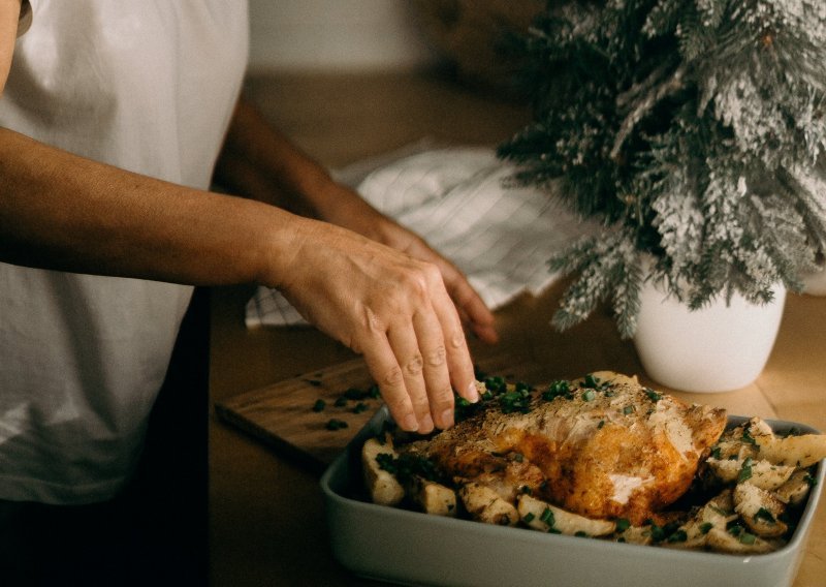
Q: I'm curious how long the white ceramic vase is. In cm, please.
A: 10.8
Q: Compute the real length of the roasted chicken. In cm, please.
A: 20.0
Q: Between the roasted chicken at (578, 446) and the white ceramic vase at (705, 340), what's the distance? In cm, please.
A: 23.8
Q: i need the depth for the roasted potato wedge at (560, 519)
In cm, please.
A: 87.9
